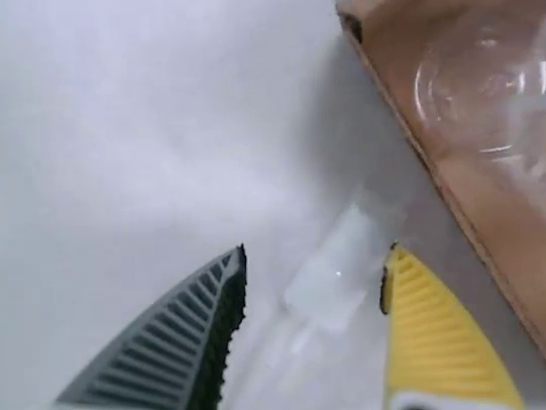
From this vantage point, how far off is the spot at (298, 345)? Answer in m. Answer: About 0.178 meters
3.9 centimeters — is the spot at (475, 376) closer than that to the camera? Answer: Nope
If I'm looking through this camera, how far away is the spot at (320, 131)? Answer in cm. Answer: About 14.9 centimeters
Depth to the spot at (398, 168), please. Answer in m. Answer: About 0.151 meters
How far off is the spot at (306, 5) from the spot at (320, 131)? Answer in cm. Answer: About 3.9 centimeters
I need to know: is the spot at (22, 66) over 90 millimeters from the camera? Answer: Yep
